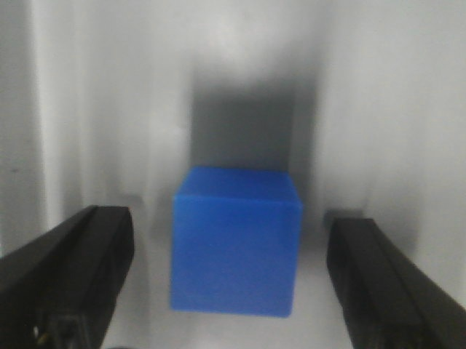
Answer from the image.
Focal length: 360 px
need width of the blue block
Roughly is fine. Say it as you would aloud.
four centimetres
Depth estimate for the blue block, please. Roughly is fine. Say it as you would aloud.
ten centimetres
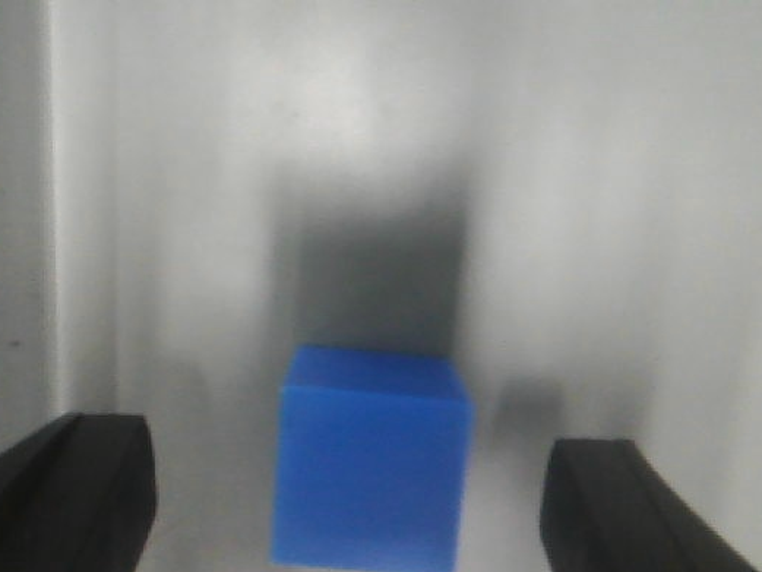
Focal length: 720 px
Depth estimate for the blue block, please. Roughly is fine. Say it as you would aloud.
thirteen centimetres
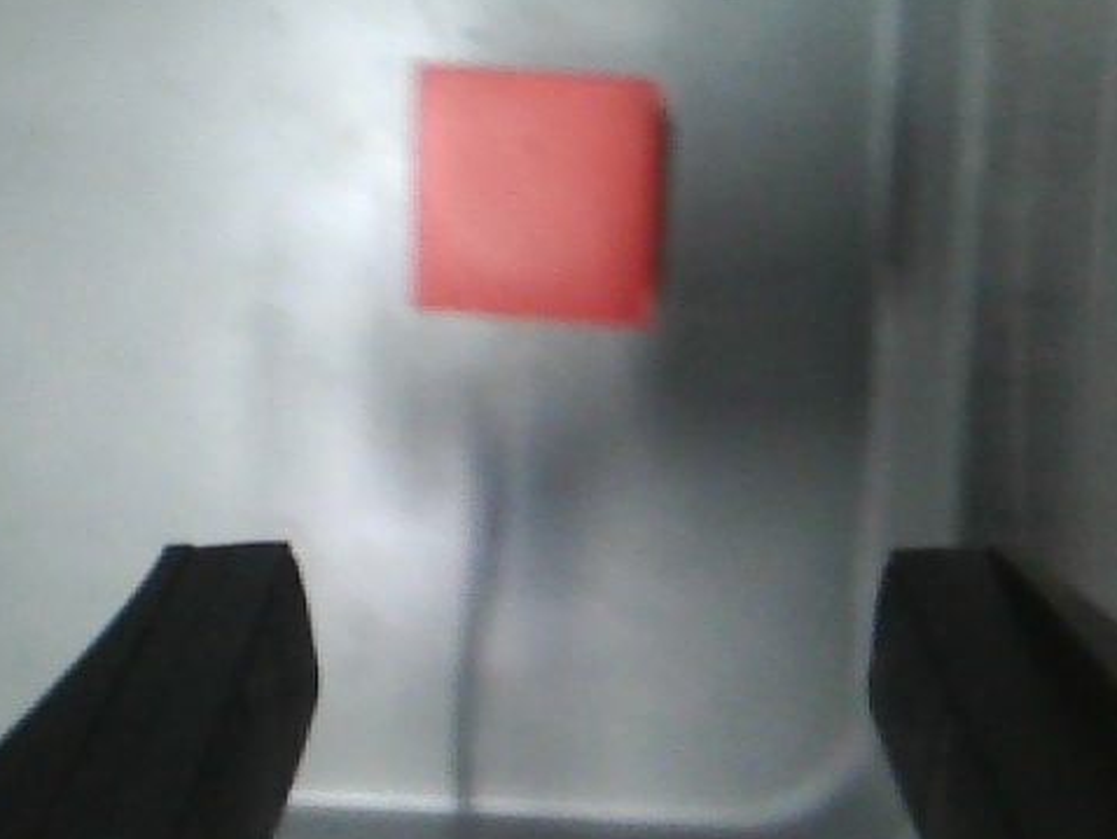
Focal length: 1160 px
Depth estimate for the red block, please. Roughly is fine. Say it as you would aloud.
seventeen centimetres
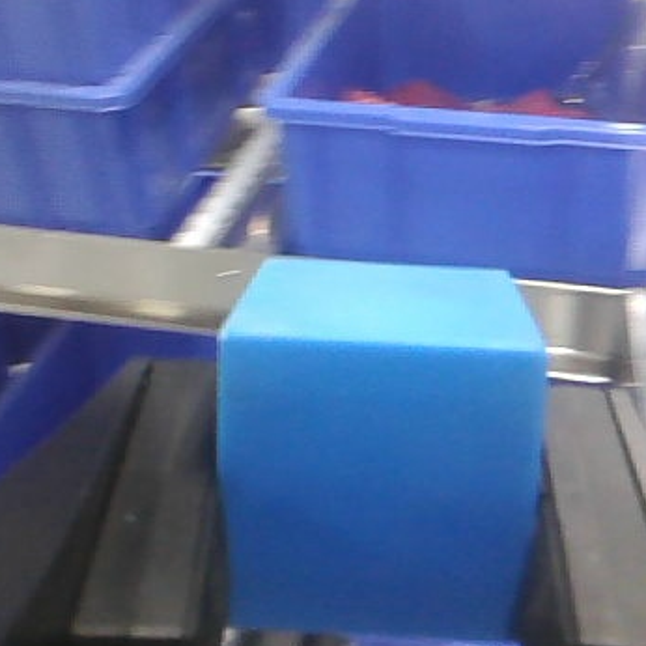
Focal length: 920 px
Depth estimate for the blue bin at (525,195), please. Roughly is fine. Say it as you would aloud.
seventy-three centimetres
